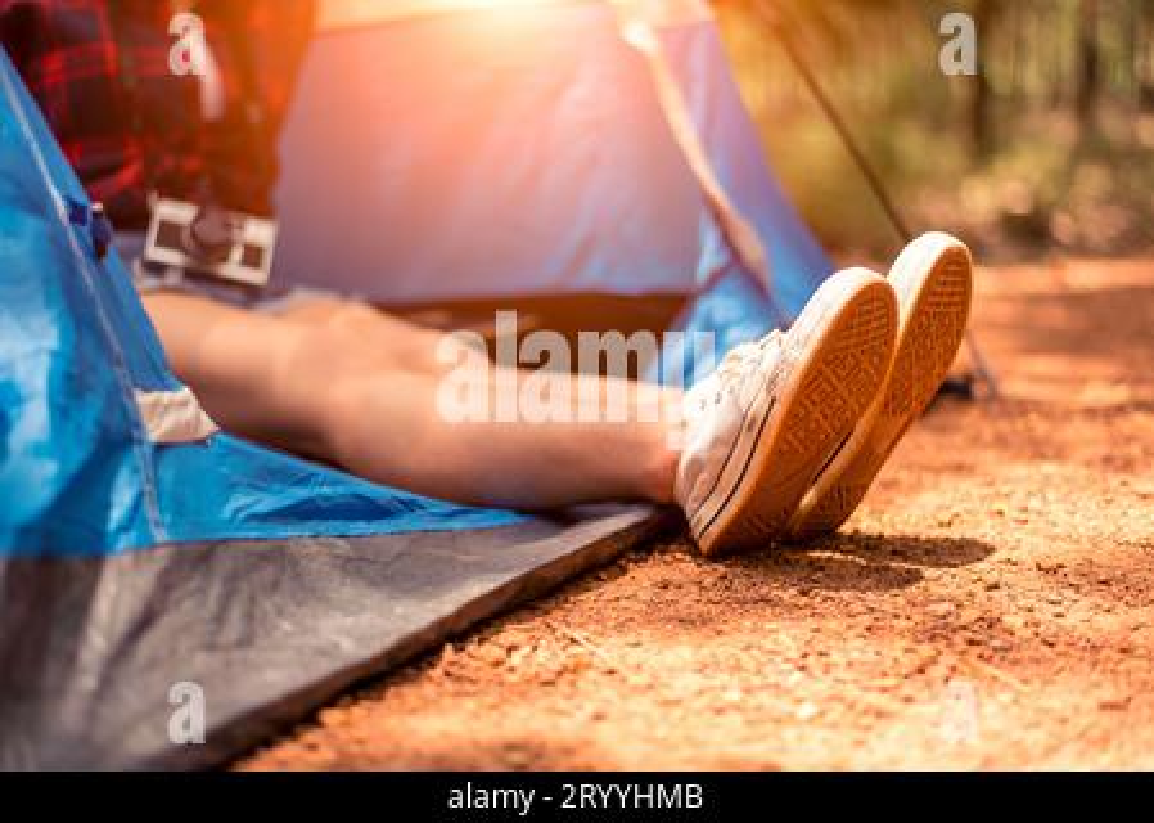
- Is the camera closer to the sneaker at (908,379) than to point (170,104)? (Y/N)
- Y.
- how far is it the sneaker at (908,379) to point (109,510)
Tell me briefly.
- Straight line: 0.62 m.
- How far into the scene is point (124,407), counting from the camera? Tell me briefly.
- It's roughly 1.45 m from the lens.
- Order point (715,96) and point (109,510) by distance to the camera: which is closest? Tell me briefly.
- That's point (109,510).
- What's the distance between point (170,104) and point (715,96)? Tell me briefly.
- 0.61 m
